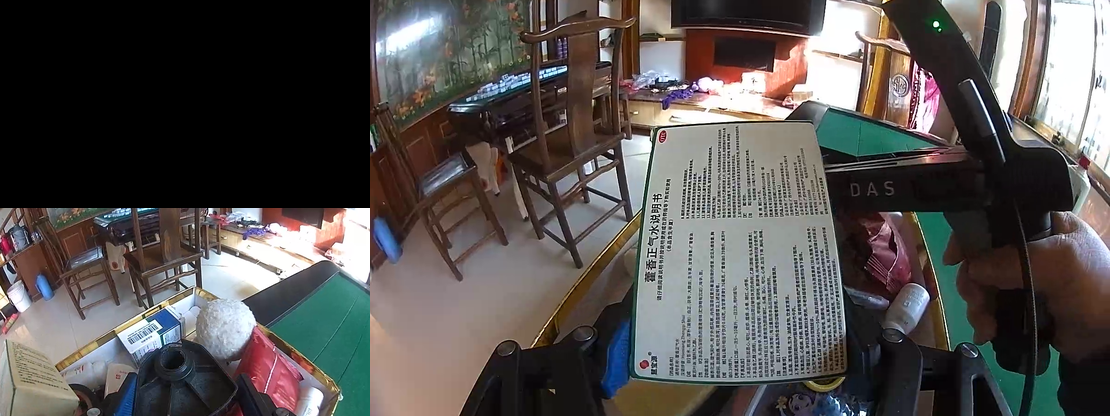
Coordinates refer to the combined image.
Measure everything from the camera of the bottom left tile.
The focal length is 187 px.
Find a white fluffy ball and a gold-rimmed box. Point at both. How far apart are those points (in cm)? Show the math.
White fluffy ball: pixel (225, 331), depth ≈ 16.5 cm
Gold-rimmed box: pixel (327, 385), depth ≈ 14.9 cm
Offset across the image ≈ 12.7 cm
Depth offset = 16.5 − 14.9 = 1.6 cm
Straight-line distance = √(offset across the image² + depth offset²) = √(12.7² + 1.6²) = 12.8 cm
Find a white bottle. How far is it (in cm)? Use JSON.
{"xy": [310, 403], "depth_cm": 14.0}
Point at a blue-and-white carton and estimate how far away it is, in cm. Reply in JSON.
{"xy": [154, 333], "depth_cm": 20.3}
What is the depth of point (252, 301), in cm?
30.5
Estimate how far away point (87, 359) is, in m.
0.192
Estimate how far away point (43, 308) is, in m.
1.763
